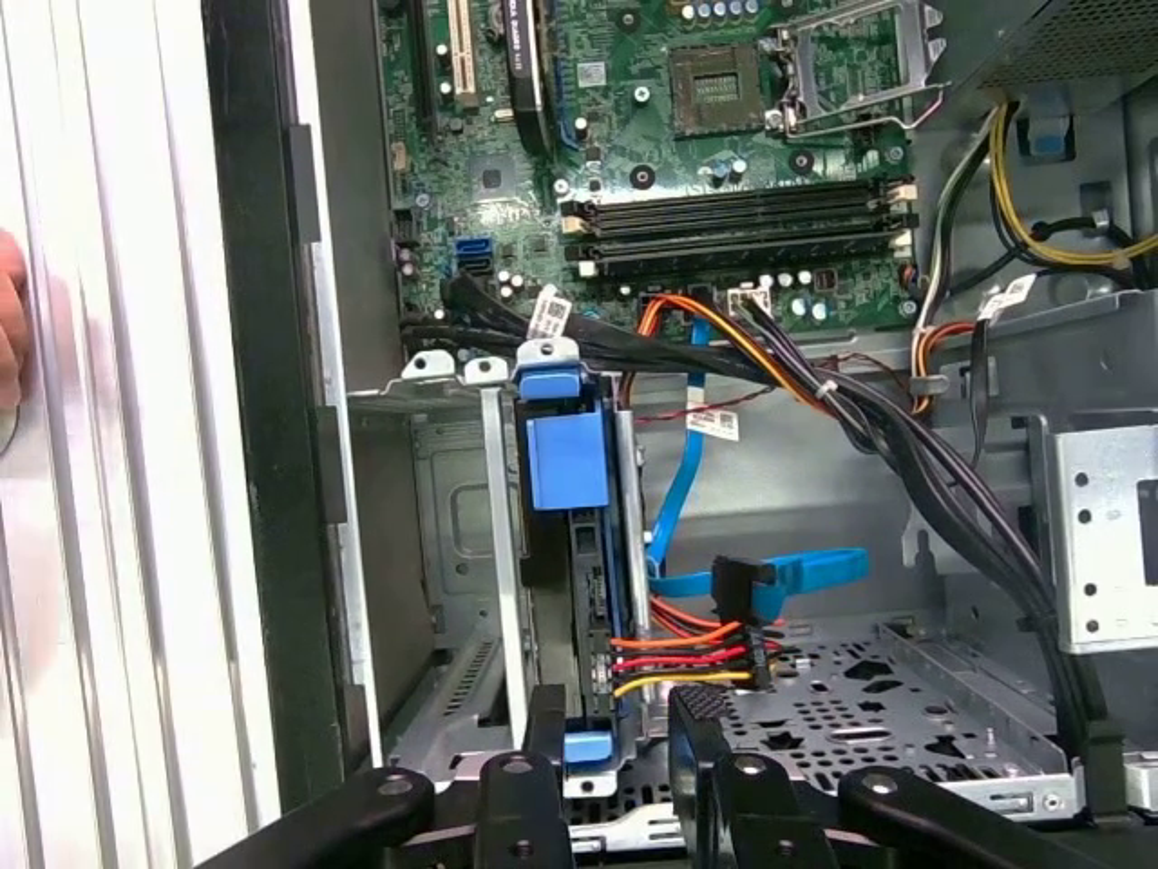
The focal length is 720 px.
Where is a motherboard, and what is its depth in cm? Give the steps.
Pixel: (608, 152)
Opposite edges: (389, 166), (909, 166)
Size in pixels = 909 - 389 = 520 px
Physical size ≈ 24.5 cm
Distance = focal length · physical size / size in pixels = 720 · 24.5 / 520 = 33.9 cm
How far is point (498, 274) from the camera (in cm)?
34.1
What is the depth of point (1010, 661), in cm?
29.0
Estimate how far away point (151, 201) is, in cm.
37.0
